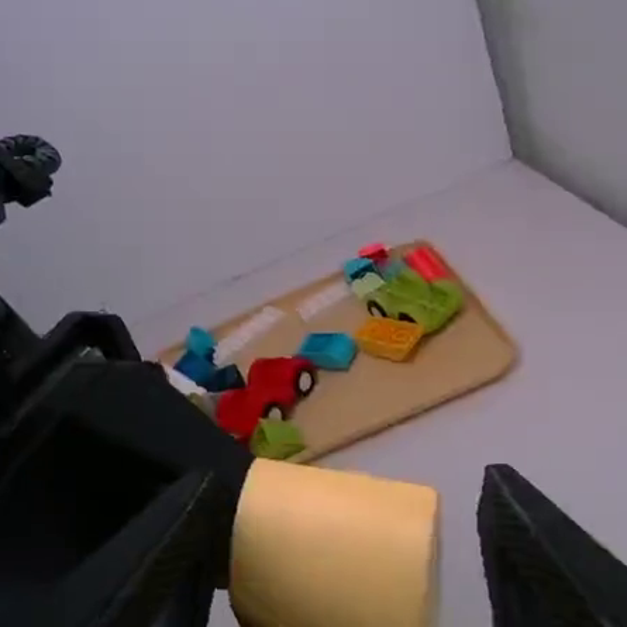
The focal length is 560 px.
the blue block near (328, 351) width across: 36 mm
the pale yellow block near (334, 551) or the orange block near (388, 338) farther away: the orange block
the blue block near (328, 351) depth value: 529 mm
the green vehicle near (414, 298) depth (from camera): 544 mm
